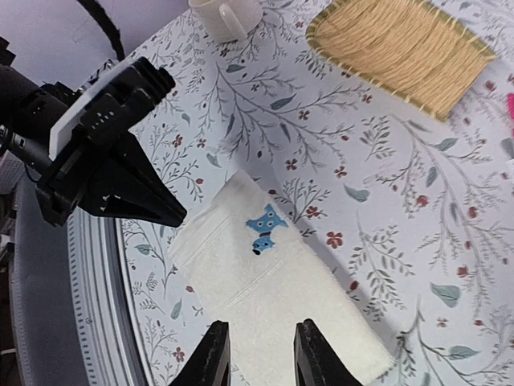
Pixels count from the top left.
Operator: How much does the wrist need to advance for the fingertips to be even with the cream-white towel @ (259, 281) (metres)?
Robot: 0.141
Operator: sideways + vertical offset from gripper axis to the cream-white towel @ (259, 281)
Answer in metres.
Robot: 0.001 to the right; 0.109 down
